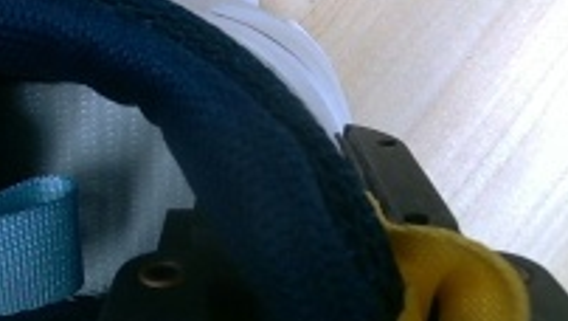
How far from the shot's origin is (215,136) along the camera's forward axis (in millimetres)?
74

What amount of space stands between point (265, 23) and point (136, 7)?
0.07 metres

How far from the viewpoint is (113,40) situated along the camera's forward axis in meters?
0.07

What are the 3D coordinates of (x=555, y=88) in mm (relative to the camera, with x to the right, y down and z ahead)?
(73, -20, 170)

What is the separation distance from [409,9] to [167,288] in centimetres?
11.0

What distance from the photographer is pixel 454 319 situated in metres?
0.07

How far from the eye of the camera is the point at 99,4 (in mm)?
73

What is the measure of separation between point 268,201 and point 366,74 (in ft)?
0.31

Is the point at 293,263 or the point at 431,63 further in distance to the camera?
the point at 431,63

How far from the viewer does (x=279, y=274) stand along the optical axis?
7.1cm

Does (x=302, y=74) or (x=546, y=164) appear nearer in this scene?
(x=302, y=74)

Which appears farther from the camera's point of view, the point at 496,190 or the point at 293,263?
the point at 496,190

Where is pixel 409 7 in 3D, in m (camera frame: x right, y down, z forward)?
(0.032, -0.039, 0.157)

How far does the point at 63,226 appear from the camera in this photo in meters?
0.10

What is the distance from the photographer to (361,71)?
0.16 meters

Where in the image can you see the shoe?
(71, 83)

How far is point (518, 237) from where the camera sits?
177 millimetres

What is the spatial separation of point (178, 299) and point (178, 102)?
0.02m
